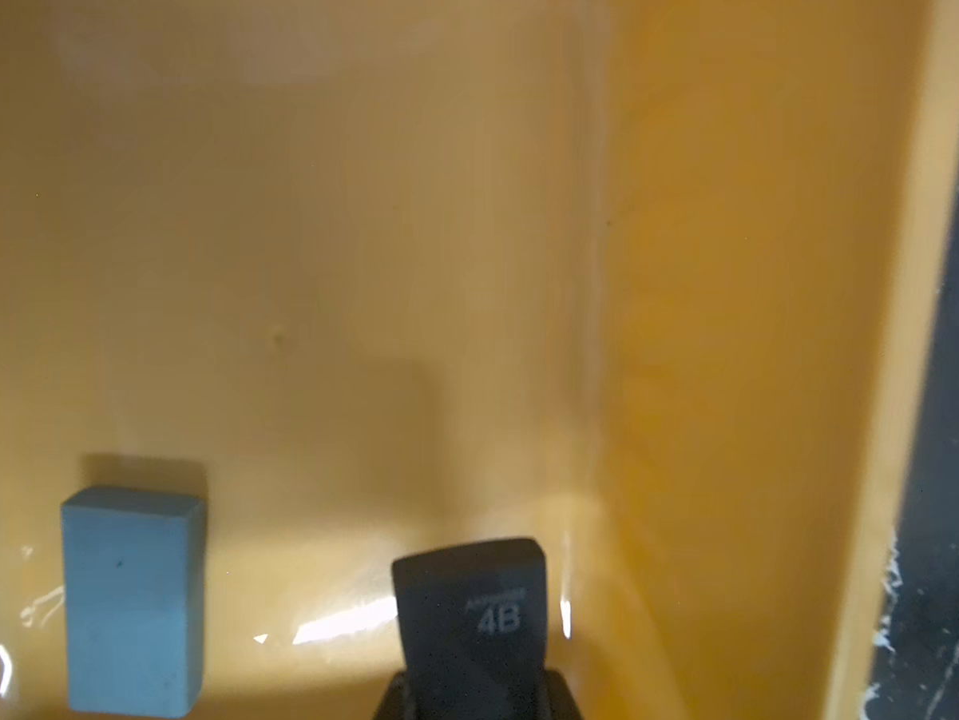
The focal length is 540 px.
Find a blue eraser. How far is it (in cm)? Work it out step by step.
Location: (136, 534)
Opposite edges: (129, 714), (134, 490)
Apparent size = √((134 - 129)² + (714 - 490)²) = 224 px
Real size ≈ 4.6 cm
Distance = focal length · real size / apparent size = 540 · 4.6 / 224 = 11.1 cm
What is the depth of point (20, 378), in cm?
10.4
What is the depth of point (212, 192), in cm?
10.2
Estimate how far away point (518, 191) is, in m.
0.11
